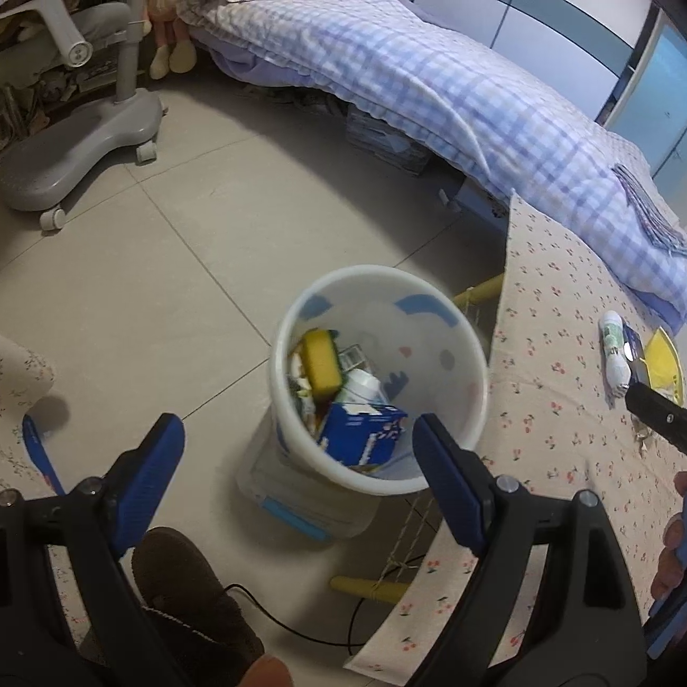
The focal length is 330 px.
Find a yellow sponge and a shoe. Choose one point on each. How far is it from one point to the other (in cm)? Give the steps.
Yellow sponge: pixel (317, 351), depth ≈ 31.2 cm
Shoe: pixel (177, 583), depth ≈ 29.6 cm
Difference in the image plane ≈ 33.9 cm
Depth difference = 31.2 - 29.6 = 1.6 cm
Straight-line distance = √(difference in the image plane² + depth difference²) = √(33.9² + 1.6²) = 33.9 cm
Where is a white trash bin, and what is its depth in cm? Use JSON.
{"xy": [423, 349], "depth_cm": 31.8}
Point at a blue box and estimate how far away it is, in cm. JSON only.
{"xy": [359, 435], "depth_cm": 28.5}
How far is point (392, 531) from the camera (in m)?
0.45
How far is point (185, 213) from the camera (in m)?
0.67
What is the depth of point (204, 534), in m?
0.41
